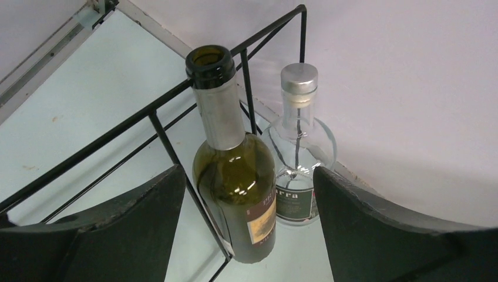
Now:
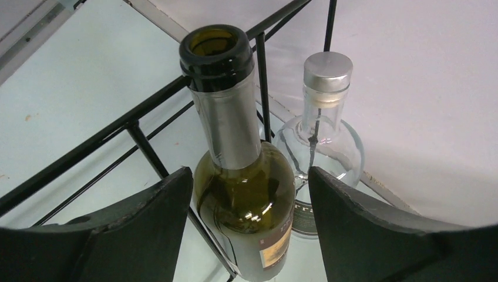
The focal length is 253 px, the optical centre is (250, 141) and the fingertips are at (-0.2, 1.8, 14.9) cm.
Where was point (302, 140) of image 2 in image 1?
[284, 135]
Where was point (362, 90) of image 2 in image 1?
[336, 95]
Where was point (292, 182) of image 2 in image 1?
[272, 168]
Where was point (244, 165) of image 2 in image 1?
[231, 147]
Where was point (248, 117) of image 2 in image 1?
[234, 109]
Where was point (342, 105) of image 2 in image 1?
[314, 105]
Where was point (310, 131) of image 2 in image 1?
[290, 127]
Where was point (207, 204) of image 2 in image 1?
[205, 182]
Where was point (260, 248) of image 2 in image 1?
[247, 219]
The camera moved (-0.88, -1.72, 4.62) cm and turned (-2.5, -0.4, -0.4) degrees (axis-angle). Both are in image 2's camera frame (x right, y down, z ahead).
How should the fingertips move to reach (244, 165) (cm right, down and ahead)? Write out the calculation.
Match in image 1: (231, 147)
Lens distortion: small
With the camera's turn undone = (231, 147) rotated by (2.5, 0.4, 0.4) degrees = (233, 136)
Disparity in y = 136 - 165 = -29 px
Pixels from centre = 136 - 141 = -5 px
Depth = (focal length * move down - pixels from centre * move ahead) / disparity = (253 * (-1.72) - (-5) * 4.62) / (-29) = (-435.16 - (-23.1)) / (-29) = -412.06 / (-29) = 14.2 cm
Right of the camera = (x - centre x) * depth / focal length = (244 - 250) * 14.2 / 253 = -0.3 cm
Down from the camera = (y - centre y) * depth / focal length = (165 - 141) * 14.2 / 253 = 1.3 cm
Offset = (right, down, depth) - fingertips = (-0.3, 1.3, 14.2) - (-0.2, 1.8, 14.9) = (-0.1, -0.5, -0.7) cm
If I closed now, would that point be between the fingertips? yes
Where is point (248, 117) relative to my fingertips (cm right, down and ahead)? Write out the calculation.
Match in image 1: (234, 109)
Lens distortion: small
With the camera's turn undone = (234, 109) rotated by (2.5, 0.4, 0.4) degrees = (236, 98)
Disparity in y = 98 - 117 = -19 px
Pixels from centre = 98 - 141 = -43 px
Depth = (focal length * move down - pixels from centre * move ahead) / disparity = (253 * (-1.72) - (-43) * 4.62) / (-19) = (-435.16 - (-198.66)) / (-19) = -236.5 / (-19) = 12.4 cm
Right of the camera = (x - centre x) * depth / focal length = (248 - 250) * 12.4 / 253 = -0.1 cm
Down from the camera = (y - centre y) * depth / focal length = (117 - 141) * 12.4 / 253 = -1.2 cm
Offset = (right, down, depth) - fingertips = (-0.1, -1.2, 12.4) - (-0.2, 1.8, 14.9) = (0.1, -3.0, -2.5) cm
If I closed now, would that point be between the fingertips? no
